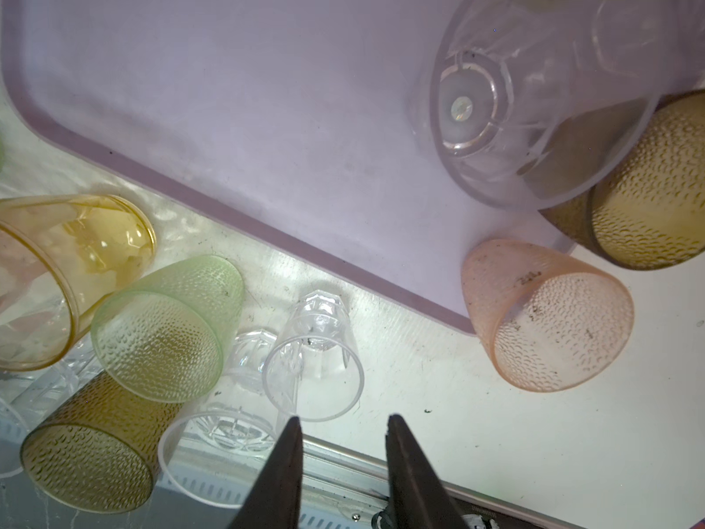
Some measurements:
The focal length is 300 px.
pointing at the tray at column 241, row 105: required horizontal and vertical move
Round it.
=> Roughly 3 in to the left and 3 in up.
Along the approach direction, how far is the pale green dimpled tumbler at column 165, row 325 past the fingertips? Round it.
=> Close to 3 in.
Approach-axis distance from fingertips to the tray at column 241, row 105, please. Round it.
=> 6 in more.
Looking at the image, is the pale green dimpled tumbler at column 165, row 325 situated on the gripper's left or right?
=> The answer is left.
